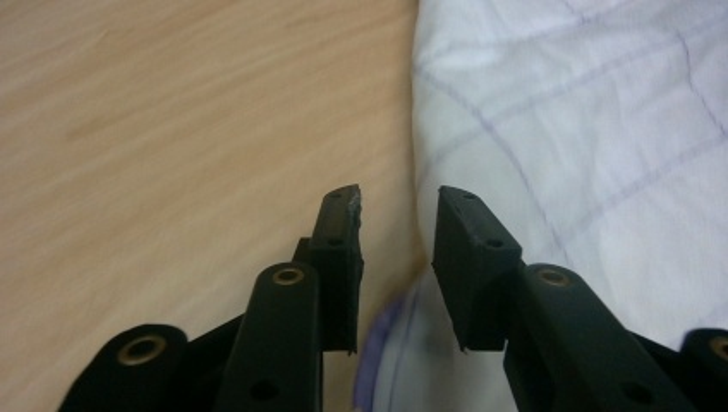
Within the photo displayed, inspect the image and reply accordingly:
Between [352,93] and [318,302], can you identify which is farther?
[352,93]

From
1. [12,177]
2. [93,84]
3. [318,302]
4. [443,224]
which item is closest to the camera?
[318,302]

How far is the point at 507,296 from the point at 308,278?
0.040m

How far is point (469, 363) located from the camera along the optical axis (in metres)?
0.096

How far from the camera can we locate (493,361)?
9.5 cm

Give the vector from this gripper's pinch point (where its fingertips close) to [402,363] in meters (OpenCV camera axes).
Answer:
(0.003, 0.042, 0.004)

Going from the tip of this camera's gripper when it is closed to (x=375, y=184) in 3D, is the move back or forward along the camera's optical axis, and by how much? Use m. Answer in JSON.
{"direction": "forward", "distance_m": 0.035}

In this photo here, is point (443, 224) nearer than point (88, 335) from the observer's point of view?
Yes

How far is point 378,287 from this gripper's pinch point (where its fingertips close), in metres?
0.026

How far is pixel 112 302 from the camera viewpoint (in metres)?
0.133

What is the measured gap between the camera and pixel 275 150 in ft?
0.524

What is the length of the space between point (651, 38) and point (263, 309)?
0.704 feet

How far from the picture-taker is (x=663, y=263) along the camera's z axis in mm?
127

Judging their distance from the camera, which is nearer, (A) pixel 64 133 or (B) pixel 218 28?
(A) pixel 64 133

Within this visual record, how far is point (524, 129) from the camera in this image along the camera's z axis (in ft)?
0.513

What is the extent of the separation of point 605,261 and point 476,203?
6.9cm

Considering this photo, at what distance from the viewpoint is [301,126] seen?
165mm

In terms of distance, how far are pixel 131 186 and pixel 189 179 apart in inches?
0.99

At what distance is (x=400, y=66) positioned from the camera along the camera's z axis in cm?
17.8

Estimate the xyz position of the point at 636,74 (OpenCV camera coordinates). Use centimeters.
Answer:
(12.2, -5.9, 16.6)

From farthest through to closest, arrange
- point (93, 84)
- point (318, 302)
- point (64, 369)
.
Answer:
point (93, 84)
point (64, 369)
point (318, 302)

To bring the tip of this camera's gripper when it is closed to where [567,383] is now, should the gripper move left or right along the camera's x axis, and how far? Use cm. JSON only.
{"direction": "right", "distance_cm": 1.9}

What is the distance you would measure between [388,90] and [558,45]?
0.086m

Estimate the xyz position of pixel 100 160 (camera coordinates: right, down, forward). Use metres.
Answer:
(-0.116, -0.020, 0.163)

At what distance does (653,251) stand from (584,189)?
0.030 metres

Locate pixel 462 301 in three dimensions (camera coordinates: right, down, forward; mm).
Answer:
(21, 21, 81)

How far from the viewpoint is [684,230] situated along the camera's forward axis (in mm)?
132
